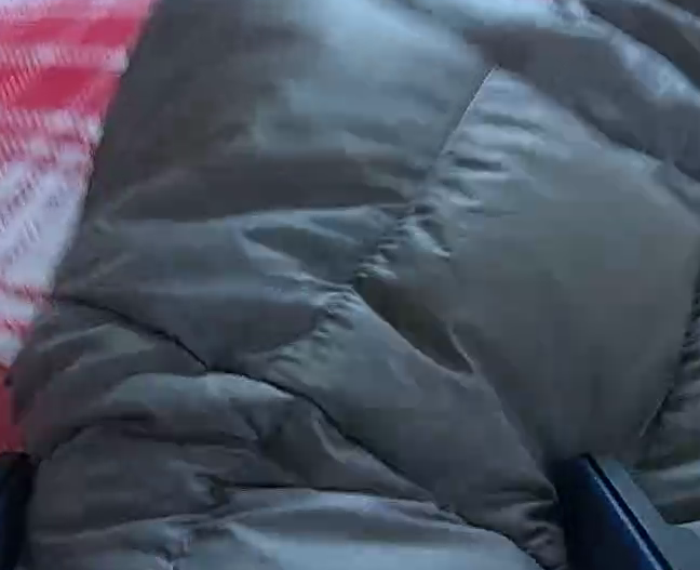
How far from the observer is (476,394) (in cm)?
9.8

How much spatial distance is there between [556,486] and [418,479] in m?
0.029

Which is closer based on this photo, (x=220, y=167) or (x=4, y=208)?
(x=220, y=167)

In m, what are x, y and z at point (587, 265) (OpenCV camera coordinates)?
(0.042, -0.003, 0.111)

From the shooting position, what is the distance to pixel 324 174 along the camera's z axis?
10.9 cm

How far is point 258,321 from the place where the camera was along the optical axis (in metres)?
0.096

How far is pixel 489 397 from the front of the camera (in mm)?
99

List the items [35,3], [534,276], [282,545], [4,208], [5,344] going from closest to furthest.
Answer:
[282,545], [534,276], [5,344], [4,208], [35,3]

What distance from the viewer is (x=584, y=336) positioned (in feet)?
0.355

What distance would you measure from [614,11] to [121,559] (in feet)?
0.713

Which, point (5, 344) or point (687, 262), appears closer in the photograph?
point (687, 262)

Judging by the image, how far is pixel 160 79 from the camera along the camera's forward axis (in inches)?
5.16

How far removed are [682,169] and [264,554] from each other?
0.458ft

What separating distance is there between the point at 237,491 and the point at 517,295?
5.3 cm

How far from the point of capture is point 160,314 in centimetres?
9.7

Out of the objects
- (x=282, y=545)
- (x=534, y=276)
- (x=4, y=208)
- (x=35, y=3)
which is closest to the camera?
(x=282, y=545)

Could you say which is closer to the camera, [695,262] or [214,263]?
[214,263]

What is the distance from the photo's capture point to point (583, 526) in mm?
98

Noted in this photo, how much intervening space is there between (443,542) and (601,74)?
13.6cm

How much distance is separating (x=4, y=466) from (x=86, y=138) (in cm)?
12.9

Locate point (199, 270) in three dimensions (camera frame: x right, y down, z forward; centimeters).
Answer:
(-2.3, -0.2, 10.1)

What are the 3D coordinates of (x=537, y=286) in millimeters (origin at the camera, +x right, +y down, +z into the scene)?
(31, 0, 107)

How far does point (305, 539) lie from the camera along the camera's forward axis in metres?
0.084
